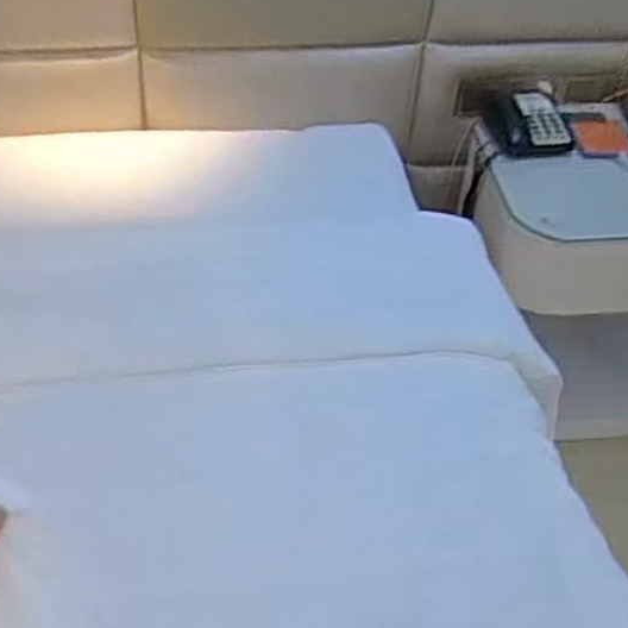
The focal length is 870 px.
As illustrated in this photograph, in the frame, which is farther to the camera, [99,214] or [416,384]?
[99,214]

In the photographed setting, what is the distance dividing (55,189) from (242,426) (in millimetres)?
801

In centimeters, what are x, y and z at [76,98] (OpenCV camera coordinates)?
(-47.1, -42.6, 175.0)

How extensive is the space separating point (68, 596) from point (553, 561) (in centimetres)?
55.3

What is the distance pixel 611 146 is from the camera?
165.9cm

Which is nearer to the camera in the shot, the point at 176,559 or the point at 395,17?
the point at 176,559

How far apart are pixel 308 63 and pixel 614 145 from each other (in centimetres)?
60.1

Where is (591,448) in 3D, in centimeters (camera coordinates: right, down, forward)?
(55.3, 27.1, 175.7)

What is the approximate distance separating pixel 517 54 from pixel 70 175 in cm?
89.3

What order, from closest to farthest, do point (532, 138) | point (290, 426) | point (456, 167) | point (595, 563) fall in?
point (595, 563)
point (290, 426)
point (532, 138)
point (456, 167)

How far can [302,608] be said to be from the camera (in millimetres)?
994

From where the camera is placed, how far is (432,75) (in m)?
1.76

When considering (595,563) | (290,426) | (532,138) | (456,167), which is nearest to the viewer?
(595,563)

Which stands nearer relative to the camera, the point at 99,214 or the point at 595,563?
the point at 595,563

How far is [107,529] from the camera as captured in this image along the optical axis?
1032mm

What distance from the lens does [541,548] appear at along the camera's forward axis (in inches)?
39.45

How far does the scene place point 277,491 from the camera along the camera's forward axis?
1.11 metres

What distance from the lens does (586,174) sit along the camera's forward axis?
1616 millimetres

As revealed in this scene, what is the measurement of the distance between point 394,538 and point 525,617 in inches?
7.22

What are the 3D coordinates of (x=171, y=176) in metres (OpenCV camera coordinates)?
(-0.290, -0.277, 1.793)

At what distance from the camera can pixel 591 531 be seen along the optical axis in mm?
1042

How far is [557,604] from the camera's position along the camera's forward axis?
0.93m

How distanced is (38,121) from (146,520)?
1026 millimetres
